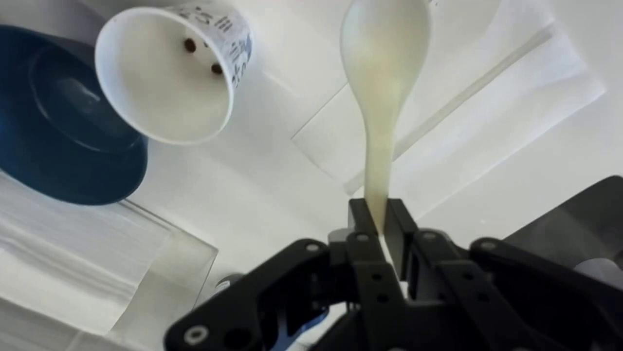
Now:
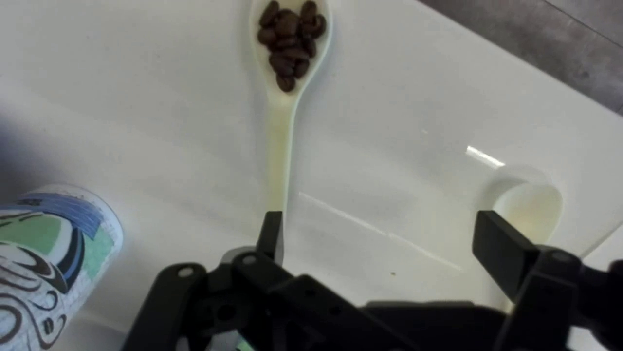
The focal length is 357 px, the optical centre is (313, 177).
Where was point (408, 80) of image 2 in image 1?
out of view
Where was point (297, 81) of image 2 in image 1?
out of view
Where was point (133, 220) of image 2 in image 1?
out of view
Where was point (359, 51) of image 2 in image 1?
out of view
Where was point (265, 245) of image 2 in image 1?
on the gripper
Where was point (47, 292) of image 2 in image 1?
out of view
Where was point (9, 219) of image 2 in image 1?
out of view
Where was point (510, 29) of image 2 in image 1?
out of view
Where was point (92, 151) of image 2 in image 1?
out of view
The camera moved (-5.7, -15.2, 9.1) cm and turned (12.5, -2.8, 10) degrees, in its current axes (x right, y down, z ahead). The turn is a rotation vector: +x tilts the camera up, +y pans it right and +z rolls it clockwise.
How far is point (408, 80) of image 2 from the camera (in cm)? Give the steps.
Match in image 1: out of view, so can't triangulate
Depth ≈ 17.1 cm
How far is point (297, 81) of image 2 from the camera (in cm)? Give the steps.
Match in image 1: out of view, so can't triangulate
Depth ≈ 16.7 cm
